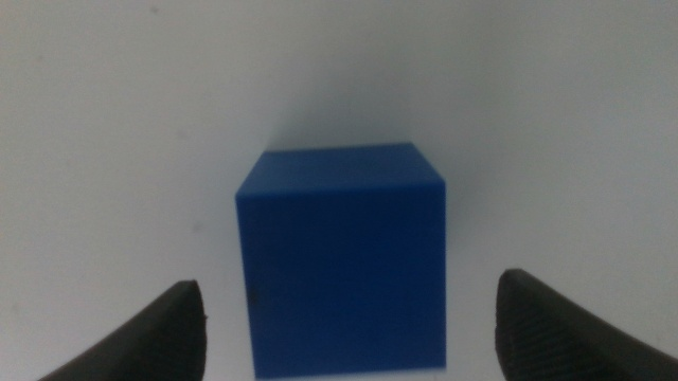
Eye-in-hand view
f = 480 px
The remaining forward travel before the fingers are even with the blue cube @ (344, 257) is 11 mm.
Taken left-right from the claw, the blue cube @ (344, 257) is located 2 mm left.
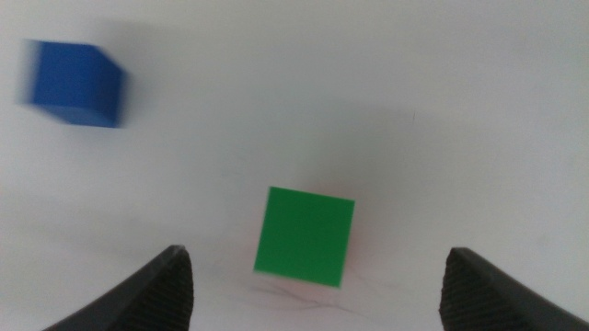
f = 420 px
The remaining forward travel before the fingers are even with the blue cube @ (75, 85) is 217 mm.
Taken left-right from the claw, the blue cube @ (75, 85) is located 173 mm left.
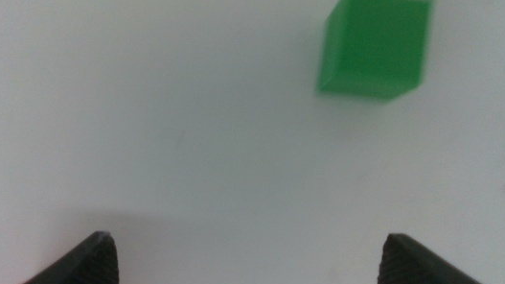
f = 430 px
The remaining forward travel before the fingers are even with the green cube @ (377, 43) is 152 mm.
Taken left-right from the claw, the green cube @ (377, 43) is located 79 mm right.
